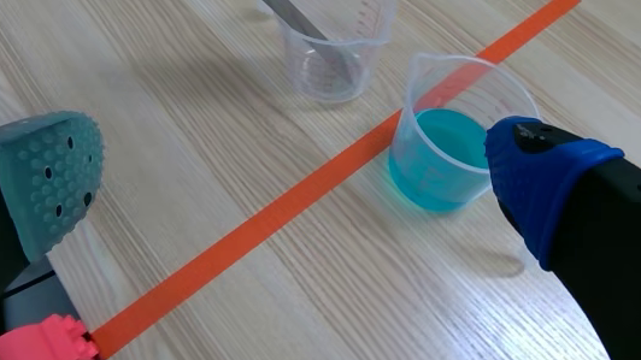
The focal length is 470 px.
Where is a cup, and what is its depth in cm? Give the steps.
Pixel: (458, 95)
Edges: (446, 211), (480, 60)
Size in pixels = sqrt((480 - 446)^2 + (211 - 60)^2) = 155 px
Actual size: about 11.0 cm
Distance = focal length * actual size / size in pixels = 470 * 11.0 / 155 = 33.4 cm
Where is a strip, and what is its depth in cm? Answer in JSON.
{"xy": [129, 323], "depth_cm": 30.5}
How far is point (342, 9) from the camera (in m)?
0.403
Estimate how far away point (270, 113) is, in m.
0.400
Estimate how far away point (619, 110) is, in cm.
43.0
